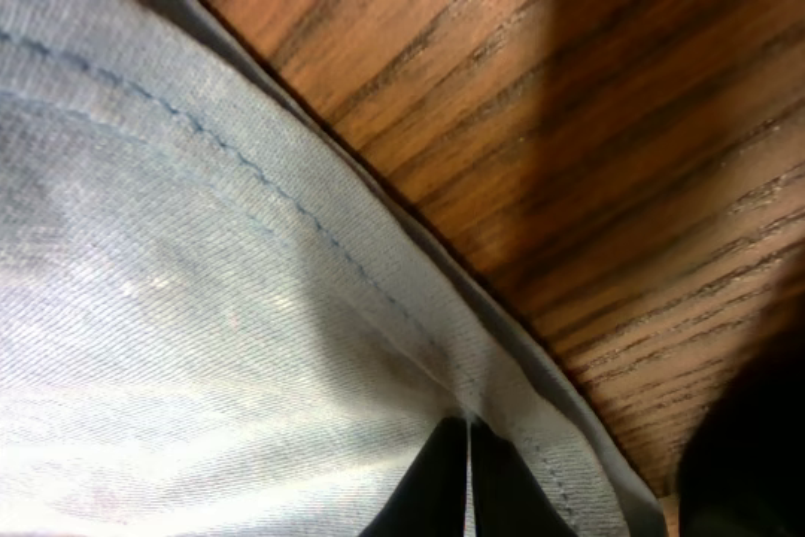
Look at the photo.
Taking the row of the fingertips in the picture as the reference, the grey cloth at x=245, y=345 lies above it.
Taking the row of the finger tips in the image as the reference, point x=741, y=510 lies below it.
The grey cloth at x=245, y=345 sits 4.6 centimeters from the gripper's fingertips.
